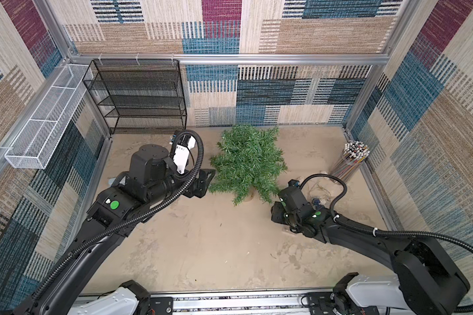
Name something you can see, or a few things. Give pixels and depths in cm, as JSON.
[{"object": "black mesh shelf rack", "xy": [125, 92], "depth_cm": 110.5}]
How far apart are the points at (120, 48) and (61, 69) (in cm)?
21.8
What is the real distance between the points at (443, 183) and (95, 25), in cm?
122.6
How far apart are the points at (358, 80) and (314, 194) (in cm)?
53.2
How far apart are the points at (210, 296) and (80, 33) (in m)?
0.997
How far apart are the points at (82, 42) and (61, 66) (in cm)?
11.4
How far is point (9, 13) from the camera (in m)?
0.694
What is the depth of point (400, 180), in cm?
93.4
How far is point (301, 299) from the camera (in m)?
0.757
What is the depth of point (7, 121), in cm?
68.5
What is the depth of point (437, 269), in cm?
46.4
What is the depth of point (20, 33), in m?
0.736
